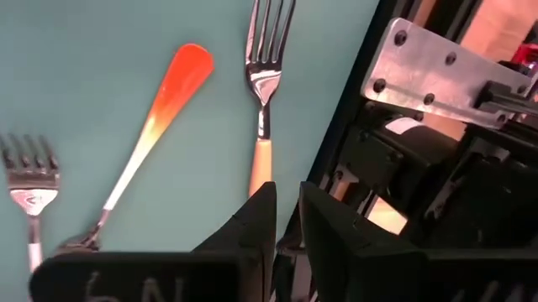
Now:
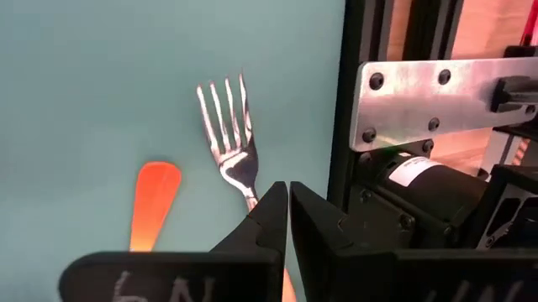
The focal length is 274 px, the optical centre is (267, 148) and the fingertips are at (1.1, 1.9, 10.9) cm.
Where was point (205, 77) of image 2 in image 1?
out of view
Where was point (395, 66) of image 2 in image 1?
[418, 31]
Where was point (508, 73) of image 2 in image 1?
[496, 78]
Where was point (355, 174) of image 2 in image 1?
[357, 116]
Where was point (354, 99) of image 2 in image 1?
[378, 45]
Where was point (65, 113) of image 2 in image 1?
out of view
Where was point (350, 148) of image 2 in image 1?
[361, 91]
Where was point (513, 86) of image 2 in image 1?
[496, 90]
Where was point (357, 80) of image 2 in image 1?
[386, 29]
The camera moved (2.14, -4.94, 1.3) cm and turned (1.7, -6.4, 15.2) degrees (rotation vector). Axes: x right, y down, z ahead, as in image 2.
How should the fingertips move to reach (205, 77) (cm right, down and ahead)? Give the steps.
Same point in image 1: out of view, so can't triangulate
Depth by eye ≈ 13.1 cm
Right of the camera = (x − centre x) × depth / focal length = (205 − 267) × 13.1 / 274 = -3.0 cm
Down from the camera = (y − centre y) × depth / focal length = (77 − 148) × 13.1 / 274 = -3.4 cm
From the fingertips = (right, down, depth) − fingertips = (-3.0, -3.4, 13.1) − (1.1, 1.9, 10.9) = (-4.1, -5.3, 2.2) cm
Is that point where the fingertips would close? no
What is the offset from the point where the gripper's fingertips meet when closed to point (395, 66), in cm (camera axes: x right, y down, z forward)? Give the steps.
Same point in image 1: (418, 31)
Lens distortion: small
Corrected for the turn = (418, 31) rotated by (-1.7, 6.4, -15.2) degrees = (420, -8)
Disparity in y = -8 − 66 = -74 px
Pixels from centre = -8 − 148 = -156 px
Depth = (focal length × move down − pixels from centre × move ahead) / disparity = (274 × (-4.94) − (-156) × 1.3) / (-74) = (-1353.56 − (-202.8)) / (-74) = -1150.76 / (-74) = 15.6 cm
Right of the camera = (x − centre x) × depth / focal length = (395 − 267) × 15.6 / 274 = 7.3 cm
Down from the camera = (y − centre y) × depth / focal length = (66 − 148) × 15.6 / 274 = -4.7 cm
From the fingertips = (right, down, depth) − fingertips = (7.3, -4.7, 15.6) − (1.1, 1.9, 10.9) = (6.2, -6.6, 4.7) cm
Is that point where the fingertips would close? no
